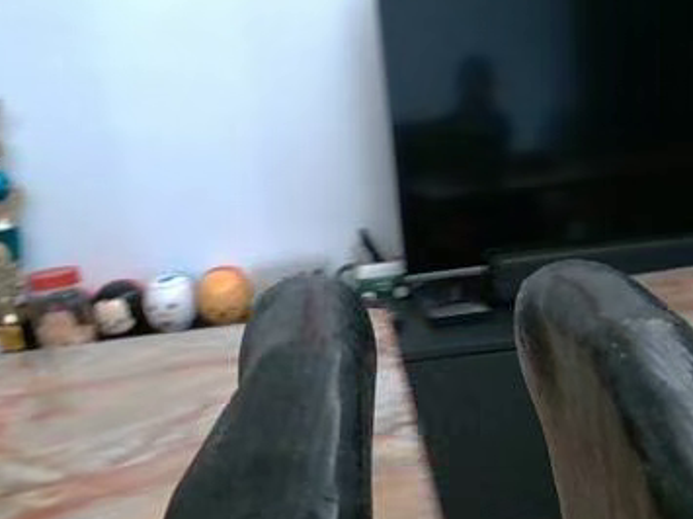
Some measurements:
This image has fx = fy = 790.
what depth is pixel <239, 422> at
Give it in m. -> 0.068 meters
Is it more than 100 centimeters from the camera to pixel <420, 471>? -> no
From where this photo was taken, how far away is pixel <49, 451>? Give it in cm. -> 62.7 centimeters
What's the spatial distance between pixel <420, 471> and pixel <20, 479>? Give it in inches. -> 12.2 inches
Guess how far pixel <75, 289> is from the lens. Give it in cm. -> 148.9 centimeters
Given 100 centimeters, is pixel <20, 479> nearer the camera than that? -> yes
